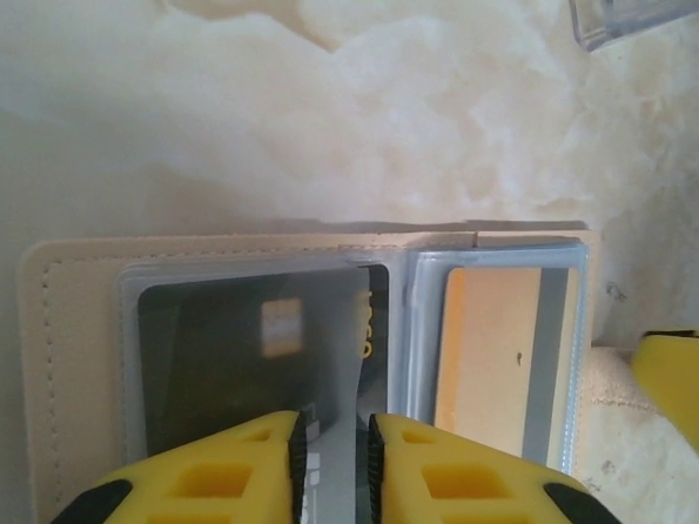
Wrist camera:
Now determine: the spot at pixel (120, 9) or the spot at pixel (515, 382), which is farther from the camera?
The spot at pixel (515, 382)
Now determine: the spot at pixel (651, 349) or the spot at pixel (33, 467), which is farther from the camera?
The spot at pixel (651, 349)
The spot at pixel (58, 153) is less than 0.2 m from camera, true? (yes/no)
Yes
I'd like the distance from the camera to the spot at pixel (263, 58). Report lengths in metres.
0.092 m
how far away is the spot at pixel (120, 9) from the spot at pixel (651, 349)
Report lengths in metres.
0.173 m
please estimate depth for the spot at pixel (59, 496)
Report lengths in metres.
0.077 m
